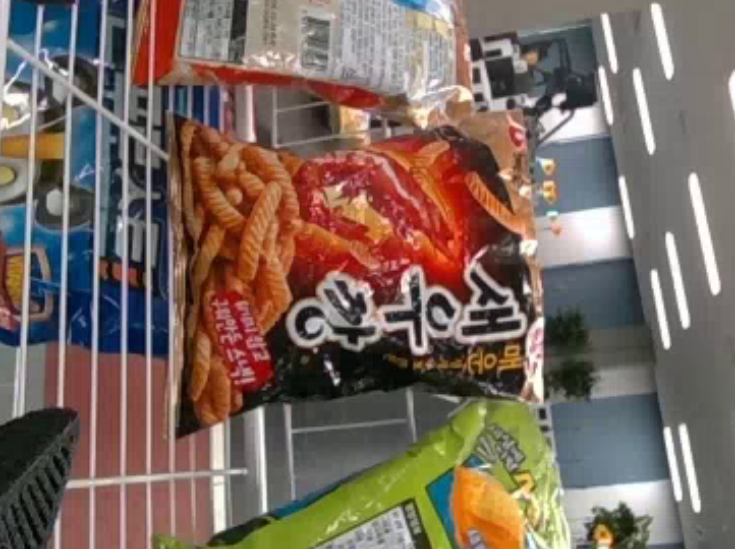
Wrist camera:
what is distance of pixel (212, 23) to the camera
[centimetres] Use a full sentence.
Pixel (212, 23) has a depth from the camera of 42.9 cm.
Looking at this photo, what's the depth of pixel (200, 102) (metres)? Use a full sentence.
In camera coordinates, pixel (200, 102) has a depth of 0.519 m.
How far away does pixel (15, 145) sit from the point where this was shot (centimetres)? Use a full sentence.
The distance from the camera to pixel (15, 145) is 48.2 cm.
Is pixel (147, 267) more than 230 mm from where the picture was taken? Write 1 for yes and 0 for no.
1
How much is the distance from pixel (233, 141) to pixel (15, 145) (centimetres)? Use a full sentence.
The direct distance between pixel (233, 141) and pixel (15, 145) works out to 15.2 cm.
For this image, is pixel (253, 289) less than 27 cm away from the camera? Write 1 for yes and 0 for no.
0
